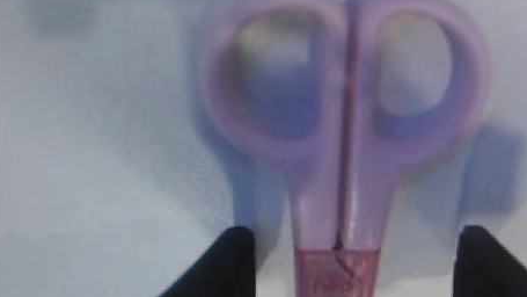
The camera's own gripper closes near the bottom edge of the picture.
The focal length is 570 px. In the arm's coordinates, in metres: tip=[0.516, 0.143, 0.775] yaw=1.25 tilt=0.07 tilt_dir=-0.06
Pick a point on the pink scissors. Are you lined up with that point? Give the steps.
Pink scissors: pixel (342, 169)
Where the gripper would land: (356, 277)
Error right in the image ≈ -0.003 m
Error up in the image ≈ 0.025 m
Image right, in the arm's axes = (cos(yaw), sin(yaw)) = (cos(1.25), sin(1.25)) = (0.315, 0.949)
Image up, in the arm's axes = (-sin(yaw), cos(yaw)) = (-0.949, 0.315)
Move = error right × image right + error up × image up = -0.003 × (0.315, 0.949) + 0.025 × (-0.949, 0.315) = (-0.025, 0.005) m
New position = tip + move = (0.516, 0.143) + (-0.025, 0.005) = (0.491, 0.148) m
Length of the move = √((-0.025)² + 0.005²) = 0.025 m
Lined up (within 0.02 m)? 0.025 ≥ 0.02, so no
